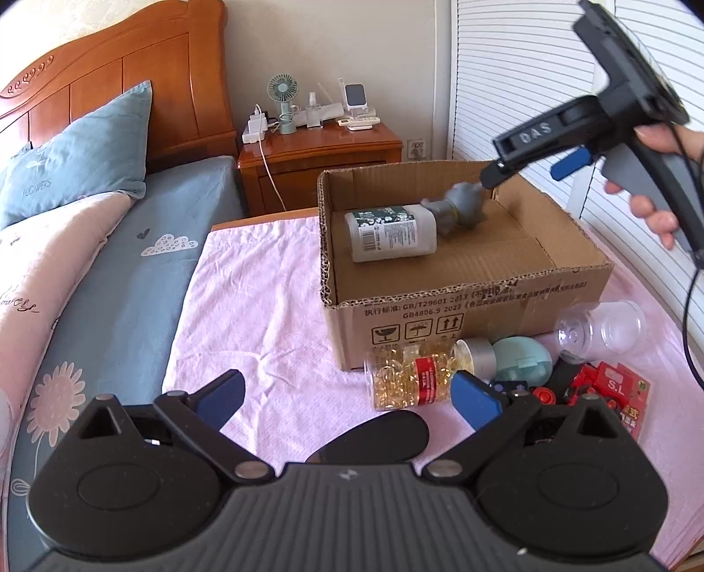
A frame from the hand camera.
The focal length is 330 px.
What's the as-the-crow-flies distance from the teal egg-shaped case at (524, 359) to the open cardboard box at (475, 308)? Measure in metres. Round it.
approx. 0.06 metres
What's the as-the-crow-flies distance from the bed at (110, 273) to the green label at (392, 236)? Measure in metres. Round it.
approx. 0.56 metres
What's the as-the-crow-flies distance from the red toy pack at (616, 392) to pixel (380, 179)? Measure in metres. Round it.
approx. 0.35 metres
What's the as-the-crow-flies distance from pixel (599, 430) to pixel (447, 361)? Measure in metres. Round it.
approx. 0.15 metres
